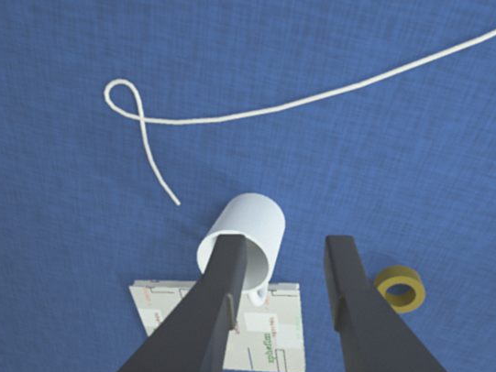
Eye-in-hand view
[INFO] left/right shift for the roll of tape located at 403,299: Right by 0.129 metres.
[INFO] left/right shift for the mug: Left by 0.025 metres.
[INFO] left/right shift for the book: Left by 0.039 metres.
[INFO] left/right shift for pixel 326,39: Right by 0.031 metres.
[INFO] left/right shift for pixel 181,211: Left by 0.114 metres.
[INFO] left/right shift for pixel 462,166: Right by 0.156 metres.
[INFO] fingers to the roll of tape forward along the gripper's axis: 0.180 metres.
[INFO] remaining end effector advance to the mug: 0.148 metres.
